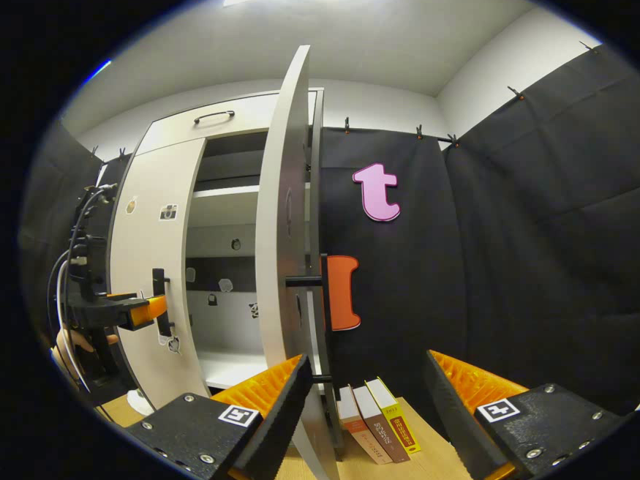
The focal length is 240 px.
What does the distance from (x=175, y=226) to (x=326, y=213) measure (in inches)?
23.71

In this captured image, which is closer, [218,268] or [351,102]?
[218,268]

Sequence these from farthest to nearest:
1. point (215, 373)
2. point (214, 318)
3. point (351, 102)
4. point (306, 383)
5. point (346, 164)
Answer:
point (351, 102)
point (346, 164)
point (214, 318)
point (215, 373)
point (306, 383)

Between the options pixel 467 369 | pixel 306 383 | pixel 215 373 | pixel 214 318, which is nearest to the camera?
pixel 467 369

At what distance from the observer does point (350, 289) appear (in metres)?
0.788

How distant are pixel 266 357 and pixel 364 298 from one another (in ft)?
2.282

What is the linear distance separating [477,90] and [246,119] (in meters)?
1.725

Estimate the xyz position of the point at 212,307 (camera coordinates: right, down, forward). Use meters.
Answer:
(-0.354, 0.236, 0.668)

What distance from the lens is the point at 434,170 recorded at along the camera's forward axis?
919 millimetres

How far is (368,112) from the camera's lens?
152.4cm

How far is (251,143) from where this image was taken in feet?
1.652

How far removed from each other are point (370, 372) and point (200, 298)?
2.155ft

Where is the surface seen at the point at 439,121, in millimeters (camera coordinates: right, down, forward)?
(937, -1144, 1531)

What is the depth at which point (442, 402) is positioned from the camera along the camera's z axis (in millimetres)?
79

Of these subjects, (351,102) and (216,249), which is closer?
(216,249)

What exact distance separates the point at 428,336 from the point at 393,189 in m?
0.674

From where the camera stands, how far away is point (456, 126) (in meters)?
1.384

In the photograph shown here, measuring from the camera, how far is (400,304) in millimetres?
777

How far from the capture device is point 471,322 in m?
0.723

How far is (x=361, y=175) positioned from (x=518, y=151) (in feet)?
2.081

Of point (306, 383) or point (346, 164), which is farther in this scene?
point (346, 164)

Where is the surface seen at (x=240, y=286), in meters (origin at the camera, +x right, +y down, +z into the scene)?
(-0.252, 0.158, 0.685)

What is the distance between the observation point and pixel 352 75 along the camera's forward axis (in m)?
1.593
